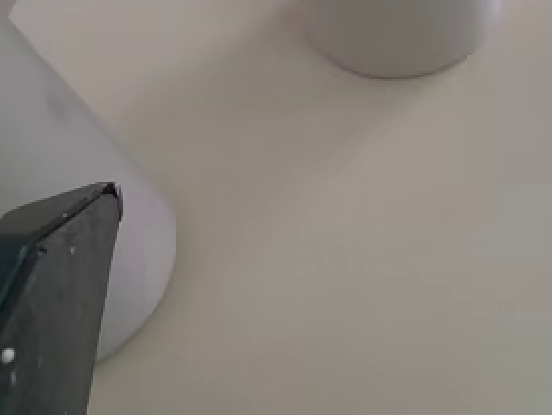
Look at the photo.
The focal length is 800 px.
From the lens, the surface at (154,345) is about 26.4 cm away.
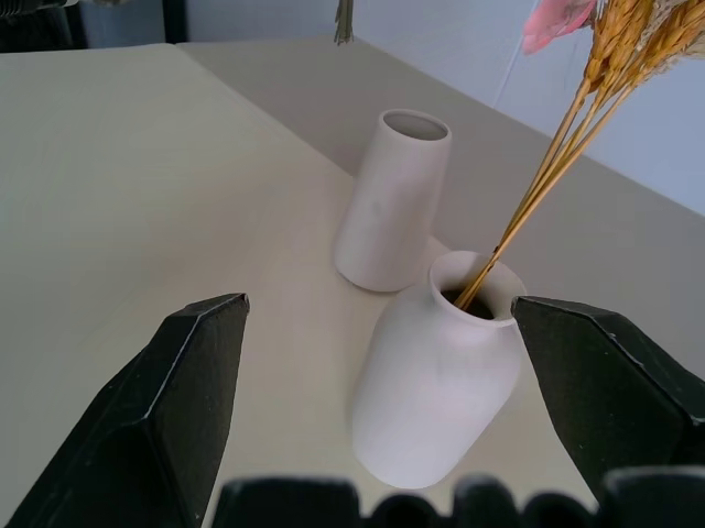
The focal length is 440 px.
From the lens, the surface at (283,129) is about 58.0 cm away.
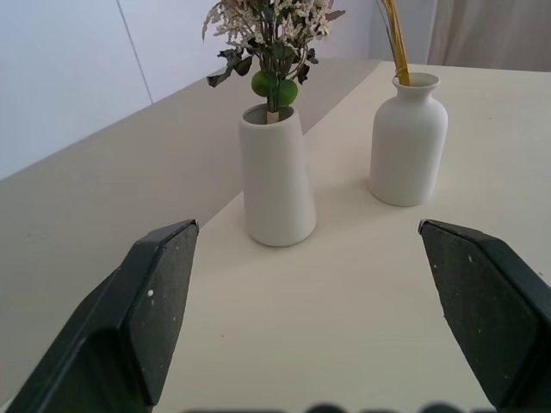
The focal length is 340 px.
From the lens, the surface at (524,321) is about 6.1 cm away.
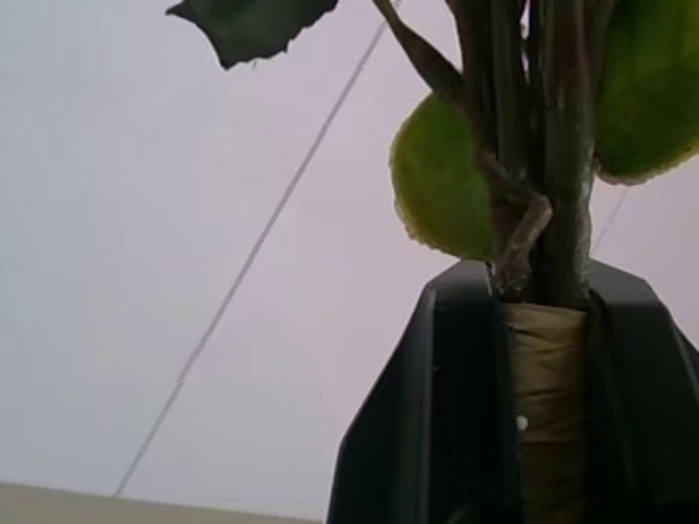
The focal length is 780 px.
From the lens, the surface at (583,428) is about 7.6 cm away.
